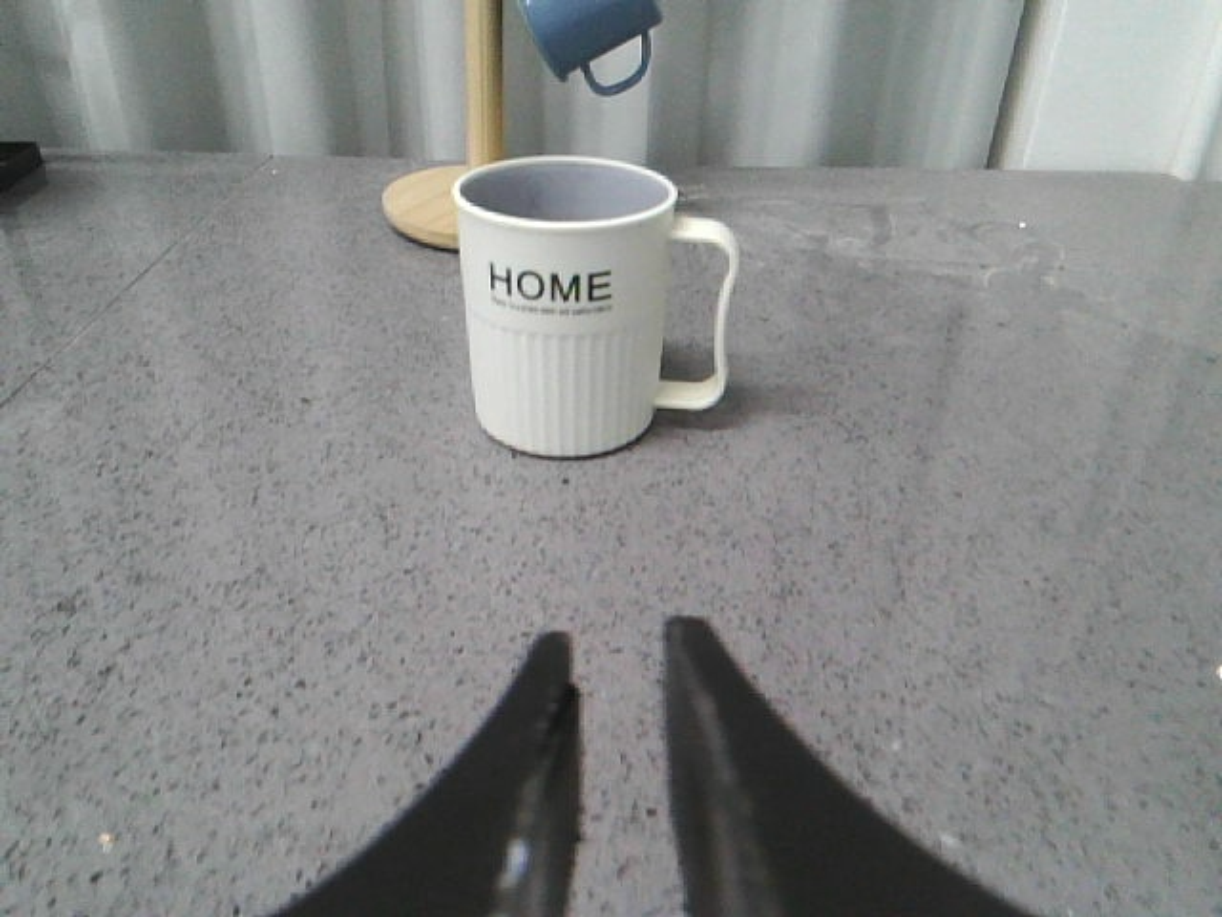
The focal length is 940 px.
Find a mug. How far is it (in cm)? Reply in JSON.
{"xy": [562, 234], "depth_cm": 32.0}
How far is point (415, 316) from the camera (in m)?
0.48
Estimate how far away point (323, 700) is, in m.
0.27
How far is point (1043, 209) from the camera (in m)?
0.66
